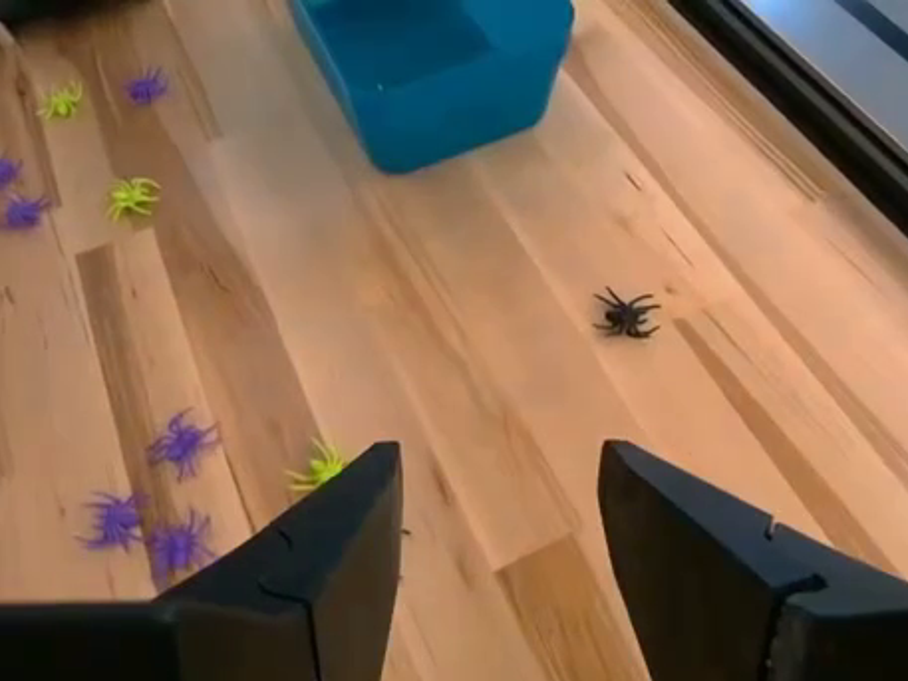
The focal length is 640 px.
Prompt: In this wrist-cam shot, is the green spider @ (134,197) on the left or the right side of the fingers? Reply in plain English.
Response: The green spider @ (134,197) is positioned to the gripper's left.

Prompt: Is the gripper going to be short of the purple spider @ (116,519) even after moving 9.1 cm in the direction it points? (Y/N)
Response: Y

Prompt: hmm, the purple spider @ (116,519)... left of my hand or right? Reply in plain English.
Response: To grasp the purple spider @ (116,519), the jaws have to slide left.

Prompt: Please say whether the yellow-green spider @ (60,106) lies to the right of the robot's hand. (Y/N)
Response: N

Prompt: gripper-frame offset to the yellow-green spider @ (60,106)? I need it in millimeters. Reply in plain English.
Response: The fingertips will meet the yellow-green spider @ (60,106) after a gripper-frame move of 262 mm left, 63 mm up and 343 mm forward.

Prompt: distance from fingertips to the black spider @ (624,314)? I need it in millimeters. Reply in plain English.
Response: The Euclidean distance from the gripper fingertips to the black spider @ (624,314) is 231 mm.

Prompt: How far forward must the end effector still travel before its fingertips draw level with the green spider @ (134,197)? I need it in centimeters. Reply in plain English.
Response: Along the gripper's pointing direction, the green spider @ (134,197) lies ahead of the fingertips by 28.5 cm.

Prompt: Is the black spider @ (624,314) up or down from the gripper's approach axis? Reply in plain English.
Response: In the tool frame, pointing straight at the black spider @ (624,314) requires the gripper to move down.

